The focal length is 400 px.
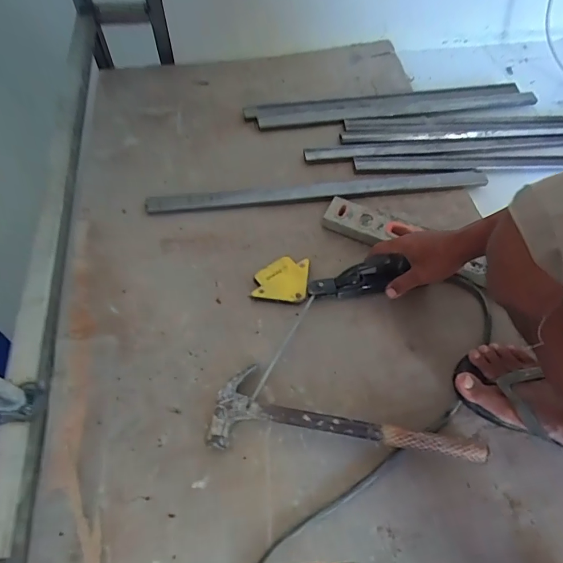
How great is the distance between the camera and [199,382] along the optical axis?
557 mm

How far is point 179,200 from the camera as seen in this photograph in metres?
0.71

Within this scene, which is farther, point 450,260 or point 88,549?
point 450,260

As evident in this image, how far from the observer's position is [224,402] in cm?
52.1

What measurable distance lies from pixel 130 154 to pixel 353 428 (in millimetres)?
662

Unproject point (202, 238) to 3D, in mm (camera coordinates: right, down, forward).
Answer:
(-138, -75, 694)

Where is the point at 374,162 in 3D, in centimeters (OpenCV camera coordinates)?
(18.4, -23.5, 78.9)

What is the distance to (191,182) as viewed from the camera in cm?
77.1

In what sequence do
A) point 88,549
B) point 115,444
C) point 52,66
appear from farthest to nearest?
point 52,66
point 115,444
point 88,549

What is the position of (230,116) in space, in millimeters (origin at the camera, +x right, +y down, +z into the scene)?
(-111, -359, 868)

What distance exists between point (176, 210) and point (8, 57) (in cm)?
99.1

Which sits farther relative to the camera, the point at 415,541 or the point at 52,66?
the point at 52,66

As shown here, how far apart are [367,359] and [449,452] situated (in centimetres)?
16.0

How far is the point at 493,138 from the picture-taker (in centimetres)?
83.0

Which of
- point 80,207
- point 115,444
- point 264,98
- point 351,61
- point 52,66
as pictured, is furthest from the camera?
point 52,66

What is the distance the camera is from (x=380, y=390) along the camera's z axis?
571 millimetres

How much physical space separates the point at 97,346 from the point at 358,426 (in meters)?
0.38

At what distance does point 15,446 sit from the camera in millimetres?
410

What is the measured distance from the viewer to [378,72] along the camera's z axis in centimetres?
95.1

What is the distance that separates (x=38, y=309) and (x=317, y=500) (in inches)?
16.46

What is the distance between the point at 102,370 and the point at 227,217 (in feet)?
1.06

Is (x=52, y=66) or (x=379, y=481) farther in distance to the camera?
(x=52, y=66)

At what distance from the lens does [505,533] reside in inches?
18.73
